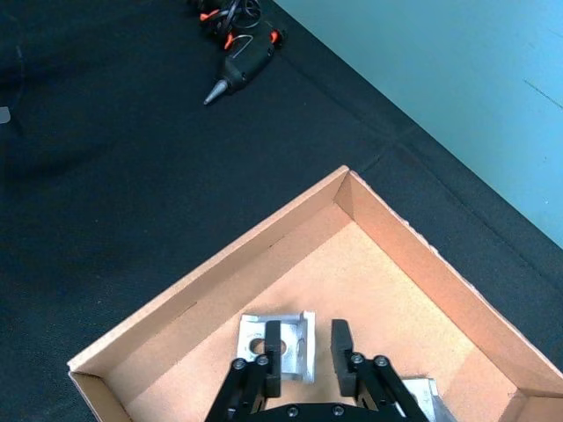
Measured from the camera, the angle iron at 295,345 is 0.202 metres away.
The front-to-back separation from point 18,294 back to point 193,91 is 0.099 metres.
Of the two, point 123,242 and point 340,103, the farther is point 340,103.
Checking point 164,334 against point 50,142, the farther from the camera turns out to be point 50,142.
